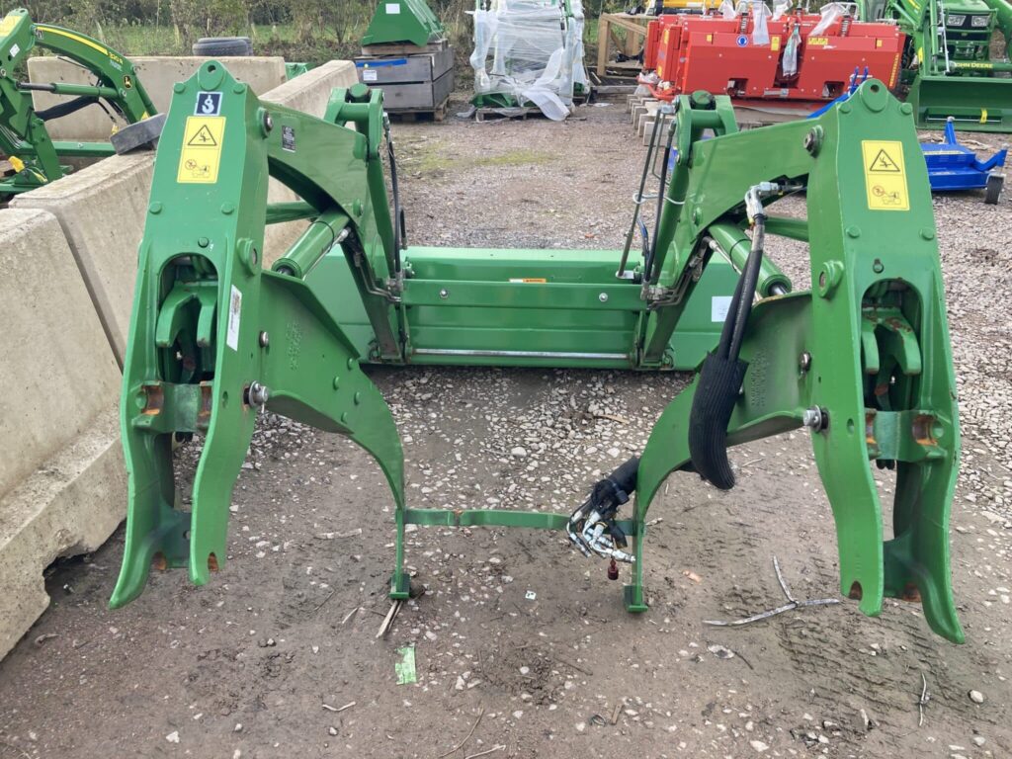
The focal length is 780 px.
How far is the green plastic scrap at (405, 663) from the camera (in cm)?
267.2
